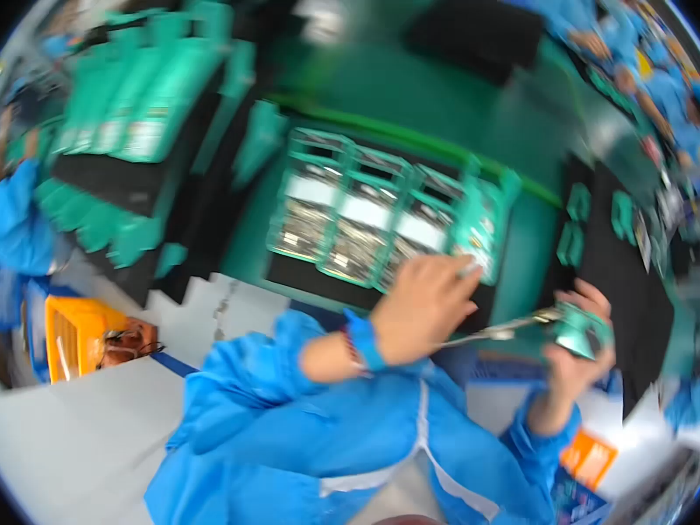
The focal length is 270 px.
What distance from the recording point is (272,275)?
14.97 inches

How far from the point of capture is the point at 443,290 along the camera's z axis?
280mm

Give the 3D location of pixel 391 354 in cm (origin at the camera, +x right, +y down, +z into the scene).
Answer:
(4.5, 10.0, 27.8)

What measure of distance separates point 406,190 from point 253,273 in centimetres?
25.5

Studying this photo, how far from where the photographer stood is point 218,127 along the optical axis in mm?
237

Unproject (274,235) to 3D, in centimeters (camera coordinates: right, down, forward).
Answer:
(-10.2, -3.7, 35.5)

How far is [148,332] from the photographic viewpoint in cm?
99.1

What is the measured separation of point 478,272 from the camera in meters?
0.304

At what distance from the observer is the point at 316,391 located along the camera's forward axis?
0.288 metres

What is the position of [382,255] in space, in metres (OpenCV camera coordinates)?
(0.044, -0.009, 0.359)

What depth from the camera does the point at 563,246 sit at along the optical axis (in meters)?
0.356

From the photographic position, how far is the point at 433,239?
0.363 meters

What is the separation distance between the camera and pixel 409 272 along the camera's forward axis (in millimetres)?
308

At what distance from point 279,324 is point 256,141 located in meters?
0.240
